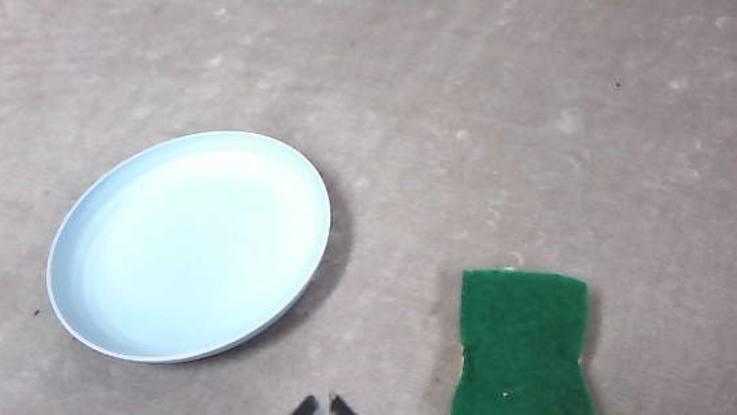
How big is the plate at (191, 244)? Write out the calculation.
Physical size ≈ 19.7 cm
Edge pixels: (56, 315), (322, 182)
Size in the image = √((322 - 56)² + (315 - 182)²) = 297 px
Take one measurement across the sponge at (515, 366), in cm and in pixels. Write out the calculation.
Physical size ≈ 6.2 cm
Edge pixels: (463, 362), (585, 373)
Size in the image = √((585 - 463)² + (373 - 362)²) = 122 px
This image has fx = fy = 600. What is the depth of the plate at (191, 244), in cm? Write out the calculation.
Depth = focal length · physical size / size in the image = 600 · 19.7 / 297 = 39.8 cm
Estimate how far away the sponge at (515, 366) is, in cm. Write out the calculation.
Depth = focal length · physical size / size in the image = 600 · 6.2 / 122 = 30.5 cm
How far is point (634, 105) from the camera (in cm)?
44.1
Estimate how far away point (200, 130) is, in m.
0.512
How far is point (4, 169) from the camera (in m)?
0.526
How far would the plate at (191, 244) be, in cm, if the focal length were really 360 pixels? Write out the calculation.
Depth = focal length · physical size / size in the image = 360 · 19.7 / 297 = 23.9 cm
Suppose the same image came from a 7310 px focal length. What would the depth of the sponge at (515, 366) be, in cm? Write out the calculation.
Depth = focal length · physical size / size in the image = 7310 · 6.2 / 122 = 371.5 cm
